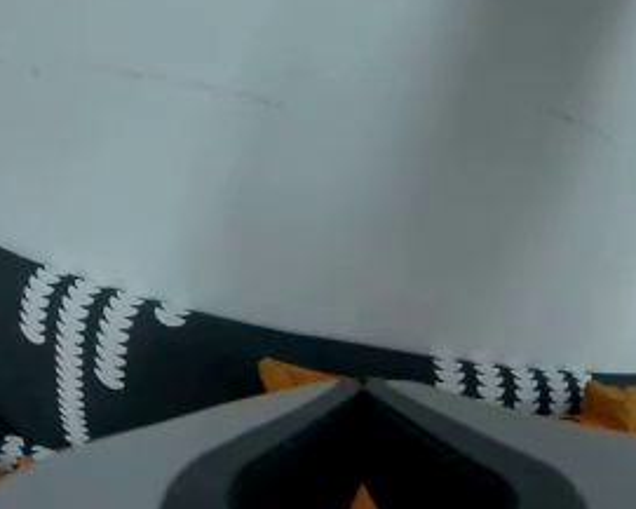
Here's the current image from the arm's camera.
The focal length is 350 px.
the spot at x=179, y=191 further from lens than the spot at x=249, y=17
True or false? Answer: True
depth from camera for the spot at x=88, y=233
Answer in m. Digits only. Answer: 0.377
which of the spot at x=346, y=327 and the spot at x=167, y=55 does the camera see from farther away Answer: spot at x=346, y=327
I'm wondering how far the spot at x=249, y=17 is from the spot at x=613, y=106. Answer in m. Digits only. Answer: 0.382
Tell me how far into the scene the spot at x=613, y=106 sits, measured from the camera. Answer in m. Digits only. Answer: 0.278
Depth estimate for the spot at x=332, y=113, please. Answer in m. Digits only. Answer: 0.309
